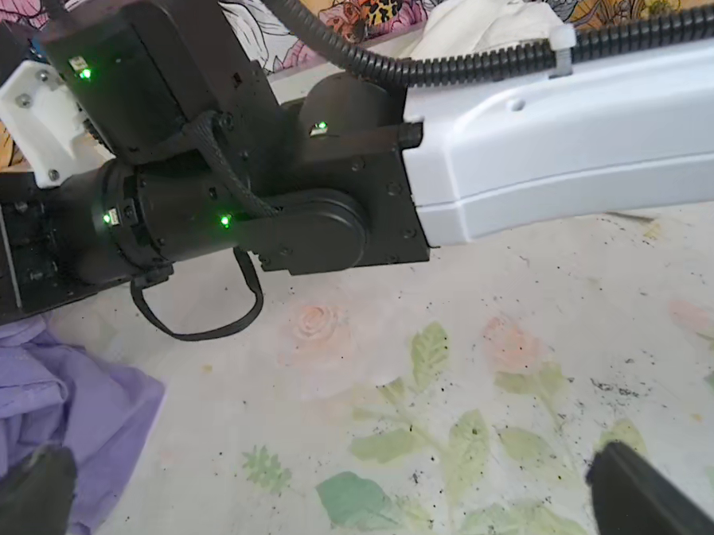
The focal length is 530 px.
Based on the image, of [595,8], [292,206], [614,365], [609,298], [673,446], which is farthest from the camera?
[595,8]

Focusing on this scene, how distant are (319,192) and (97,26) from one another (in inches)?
4.02

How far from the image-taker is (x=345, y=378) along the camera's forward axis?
0.412m

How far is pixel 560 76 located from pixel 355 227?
0.095 meters

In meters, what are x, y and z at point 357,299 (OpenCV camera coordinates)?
(-0.001, 0.021, 0.455)

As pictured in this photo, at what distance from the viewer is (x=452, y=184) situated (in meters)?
0.203

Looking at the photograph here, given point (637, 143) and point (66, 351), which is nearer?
point (637, 143)

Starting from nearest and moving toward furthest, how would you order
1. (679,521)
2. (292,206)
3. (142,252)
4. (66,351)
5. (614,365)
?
(679,521) < (292,206) < (142,252) < (66,351) < (614,365)

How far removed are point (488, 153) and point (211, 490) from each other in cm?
27.4

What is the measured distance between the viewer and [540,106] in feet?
0.622

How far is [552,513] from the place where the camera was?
364 mm

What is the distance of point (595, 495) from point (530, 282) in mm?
382

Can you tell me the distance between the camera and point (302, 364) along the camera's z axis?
0.418 metres

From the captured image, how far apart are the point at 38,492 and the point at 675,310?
48.6 centimetres

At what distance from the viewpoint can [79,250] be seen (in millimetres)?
264

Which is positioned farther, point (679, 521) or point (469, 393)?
point (469, 393)

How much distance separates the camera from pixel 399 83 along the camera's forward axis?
0.722 ft

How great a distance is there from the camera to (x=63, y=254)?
0.874 feet

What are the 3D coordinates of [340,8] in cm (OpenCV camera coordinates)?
(-2.4, -33.9, 70.2)

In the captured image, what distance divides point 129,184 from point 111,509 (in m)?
0.203

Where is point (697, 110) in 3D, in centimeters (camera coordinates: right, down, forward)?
(11.1, -4.9, 17.4)

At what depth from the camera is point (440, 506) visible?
0.362 meters

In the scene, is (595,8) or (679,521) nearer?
(679,521)
